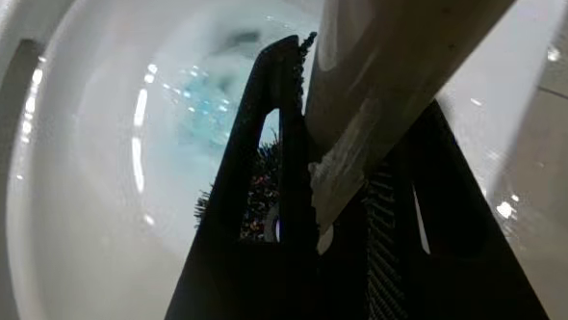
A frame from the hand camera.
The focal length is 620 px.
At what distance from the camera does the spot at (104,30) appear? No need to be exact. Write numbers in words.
Forty-nine centimetres

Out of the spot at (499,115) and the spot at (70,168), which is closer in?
The spot at (499,115)

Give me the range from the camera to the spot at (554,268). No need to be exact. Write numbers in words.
Seventy-eight centimetres

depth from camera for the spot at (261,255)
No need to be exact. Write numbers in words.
Eight centimetres

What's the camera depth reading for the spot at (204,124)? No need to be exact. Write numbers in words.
Fifty-four centimetres

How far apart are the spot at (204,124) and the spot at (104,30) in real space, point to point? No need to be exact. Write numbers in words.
Twelve centimetres

